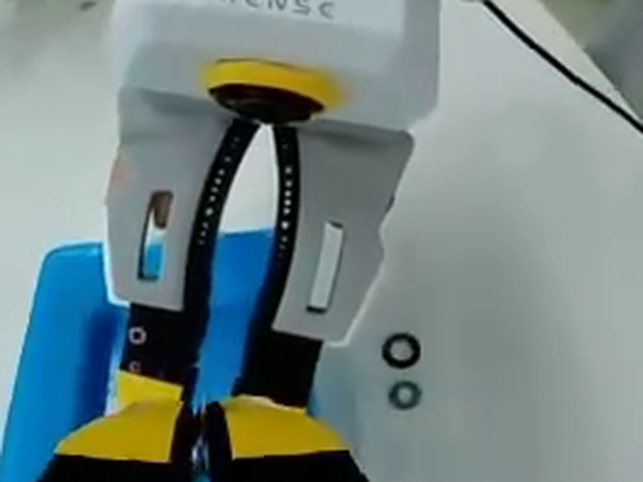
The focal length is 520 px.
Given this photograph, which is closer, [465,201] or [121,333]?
[121,333]

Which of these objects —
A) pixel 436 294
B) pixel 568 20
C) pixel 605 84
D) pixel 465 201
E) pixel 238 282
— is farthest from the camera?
pixel 568 20

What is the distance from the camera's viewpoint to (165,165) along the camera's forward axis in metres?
0.142

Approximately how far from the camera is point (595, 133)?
0.346 m

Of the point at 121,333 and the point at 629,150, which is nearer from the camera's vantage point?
the point at 121,333

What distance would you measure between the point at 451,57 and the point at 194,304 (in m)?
0.336

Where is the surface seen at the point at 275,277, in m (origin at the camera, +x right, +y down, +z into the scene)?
(-0.013, 0.011, 0.148)

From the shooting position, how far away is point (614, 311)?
26.0cm

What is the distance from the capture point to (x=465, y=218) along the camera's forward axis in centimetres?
30.1

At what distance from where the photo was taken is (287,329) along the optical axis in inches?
5.84

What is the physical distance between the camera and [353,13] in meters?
0.080

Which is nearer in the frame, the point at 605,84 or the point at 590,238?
the point at 590,238

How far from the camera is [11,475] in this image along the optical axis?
0.158 metres

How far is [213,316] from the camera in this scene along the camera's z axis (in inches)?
10.16

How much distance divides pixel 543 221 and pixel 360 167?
20.0 cm

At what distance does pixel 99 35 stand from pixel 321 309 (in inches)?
16.47

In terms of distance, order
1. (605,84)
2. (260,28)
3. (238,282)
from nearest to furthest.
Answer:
1. (260,28)
2. (238,282)
3. (605,84)

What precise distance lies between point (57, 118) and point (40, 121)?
0.016 meters

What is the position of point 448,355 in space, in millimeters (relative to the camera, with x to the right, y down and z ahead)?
(65, 58, 250)

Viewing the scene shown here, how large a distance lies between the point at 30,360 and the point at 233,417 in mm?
126

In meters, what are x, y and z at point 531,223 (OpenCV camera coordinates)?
(0.130, -0.006, 0.298)

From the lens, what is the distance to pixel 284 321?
14.8 centimetres

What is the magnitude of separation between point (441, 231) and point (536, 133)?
121 millimetres
